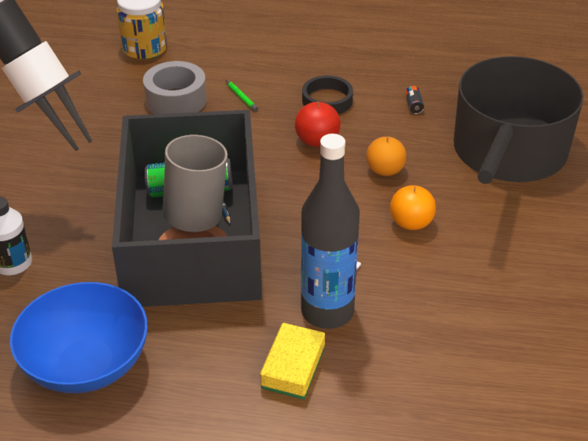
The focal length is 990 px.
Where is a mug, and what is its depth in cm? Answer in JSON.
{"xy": [194, 188], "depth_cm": 141.8}
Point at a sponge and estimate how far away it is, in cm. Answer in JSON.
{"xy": [292, 361], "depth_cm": 130.4}
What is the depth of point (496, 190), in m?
1.61
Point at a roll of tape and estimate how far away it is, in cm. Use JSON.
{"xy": [329, 84], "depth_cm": 181.7}
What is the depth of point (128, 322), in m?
1.36
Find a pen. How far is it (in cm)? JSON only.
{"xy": [242, 96], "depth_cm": 178.9}
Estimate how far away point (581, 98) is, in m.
1.60
